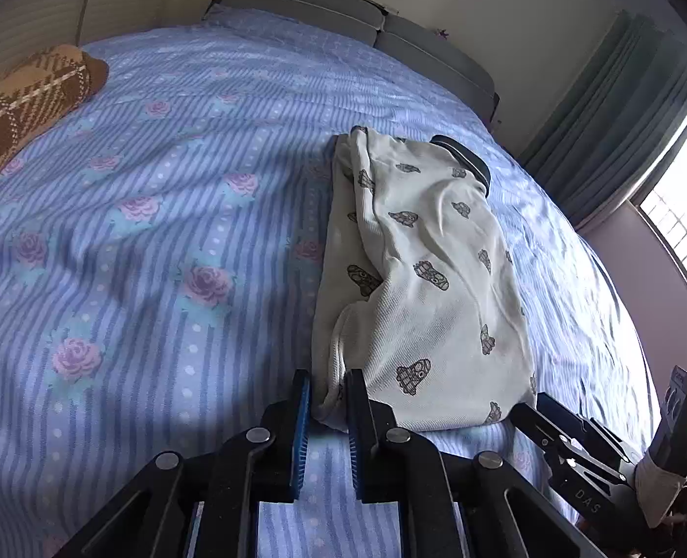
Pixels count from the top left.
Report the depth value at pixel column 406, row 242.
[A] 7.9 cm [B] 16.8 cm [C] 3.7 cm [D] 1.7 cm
[B]
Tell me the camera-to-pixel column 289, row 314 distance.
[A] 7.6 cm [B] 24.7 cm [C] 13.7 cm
[C]
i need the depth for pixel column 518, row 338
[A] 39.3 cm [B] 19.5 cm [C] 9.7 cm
[B]
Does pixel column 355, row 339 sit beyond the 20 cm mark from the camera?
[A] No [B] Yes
[A]
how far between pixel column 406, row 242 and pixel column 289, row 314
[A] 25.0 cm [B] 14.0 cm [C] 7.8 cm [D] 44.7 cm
[C]
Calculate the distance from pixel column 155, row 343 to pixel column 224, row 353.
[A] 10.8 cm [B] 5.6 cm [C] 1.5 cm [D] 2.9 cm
[D]
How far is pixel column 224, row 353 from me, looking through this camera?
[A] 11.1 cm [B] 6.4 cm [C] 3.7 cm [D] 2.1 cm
[A]
